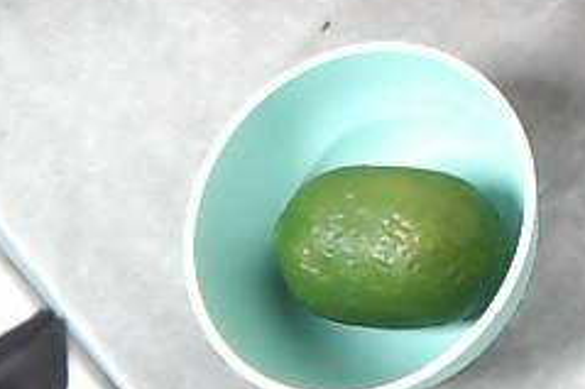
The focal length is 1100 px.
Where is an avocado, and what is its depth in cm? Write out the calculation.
Pixel: (392, 245)
Opposite edges: (394, 167), (394, 329)
Size in the image = 329 - 167 = 162 px
Physical size ≈ 5.1 cm
Depth = focal length × physical size / size in the image = 1100 × 5.1 / 162 = 34.6 cm
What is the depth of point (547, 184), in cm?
39.1
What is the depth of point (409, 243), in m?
0.341
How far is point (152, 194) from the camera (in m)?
0.446
